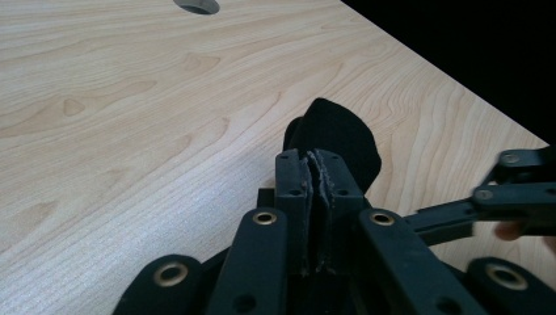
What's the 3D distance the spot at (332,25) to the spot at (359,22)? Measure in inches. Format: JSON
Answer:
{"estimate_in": 2.7}
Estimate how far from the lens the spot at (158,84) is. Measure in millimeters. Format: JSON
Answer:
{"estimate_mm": 213}
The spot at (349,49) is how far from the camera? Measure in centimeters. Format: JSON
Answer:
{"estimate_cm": 35.7}
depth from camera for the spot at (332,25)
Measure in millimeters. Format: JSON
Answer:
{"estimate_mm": 385}
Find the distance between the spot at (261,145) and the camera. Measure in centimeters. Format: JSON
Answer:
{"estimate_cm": 20.9}
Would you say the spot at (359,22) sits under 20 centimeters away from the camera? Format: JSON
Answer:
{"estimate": false}
